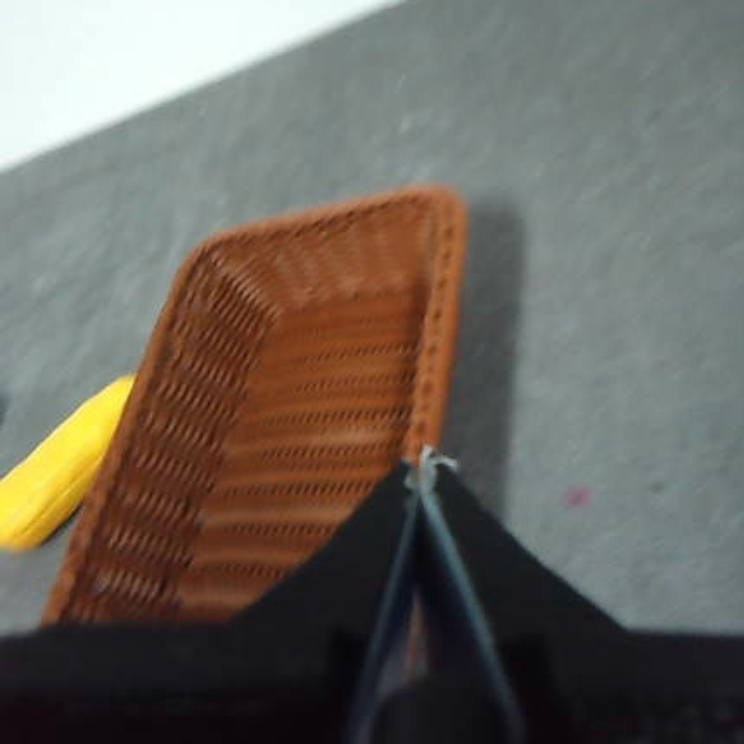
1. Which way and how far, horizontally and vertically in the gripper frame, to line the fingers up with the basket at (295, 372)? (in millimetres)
To center the basket at (295, 372) on the tool axis, the gripper moves 79 millimetres to the left and 122 millimetres down.
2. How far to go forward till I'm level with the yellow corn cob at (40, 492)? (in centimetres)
That'd be 28 centimetres.
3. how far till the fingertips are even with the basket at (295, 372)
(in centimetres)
31 centimetres forward.
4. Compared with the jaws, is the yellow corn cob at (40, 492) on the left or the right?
Confirmed: left.
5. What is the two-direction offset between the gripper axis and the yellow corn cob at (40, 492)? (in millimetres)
It's 227 millimetres to the left and 185 millimetres down.
